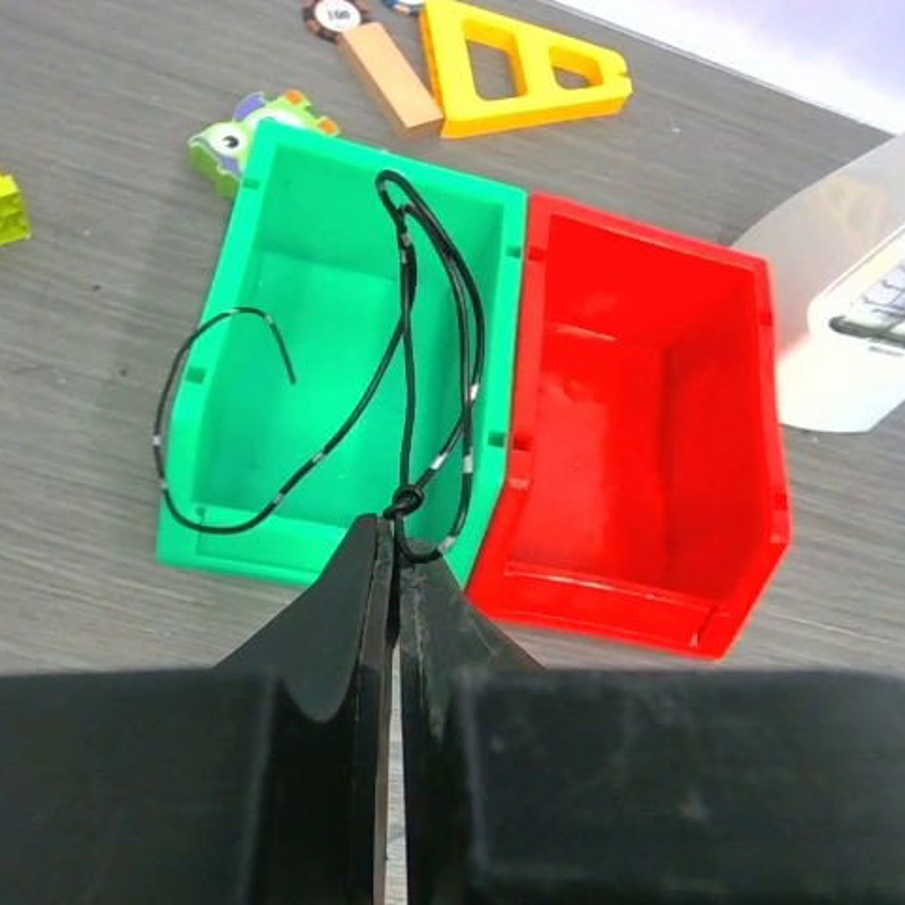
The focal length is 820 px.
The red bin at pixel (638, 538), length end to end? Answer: Best guess, 7.2 in.
